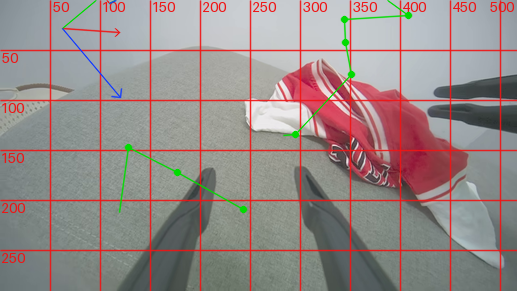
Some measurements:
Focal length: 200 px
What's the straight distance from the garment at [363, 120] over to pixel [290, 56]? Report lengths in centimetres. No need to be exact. 45 cm
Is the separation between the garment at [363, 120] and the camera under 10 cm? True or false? False
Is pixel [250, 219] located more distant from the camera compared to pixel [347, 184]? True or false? False
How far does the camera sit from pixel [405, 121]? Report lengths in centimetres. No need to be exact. 23 cm
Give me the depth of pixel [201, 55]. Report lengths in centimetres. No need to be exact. 45 cm
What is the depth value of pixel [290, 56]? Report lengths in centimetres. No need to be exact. 64 cm
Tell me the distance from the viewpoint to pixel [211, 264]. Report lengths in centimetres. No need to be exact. 18 cm
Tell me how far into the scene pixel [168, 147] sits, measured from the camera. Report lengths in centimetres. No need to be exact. 24 cm
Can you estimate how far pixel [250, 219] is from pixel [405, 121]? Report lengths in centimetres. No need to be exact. 22 cm
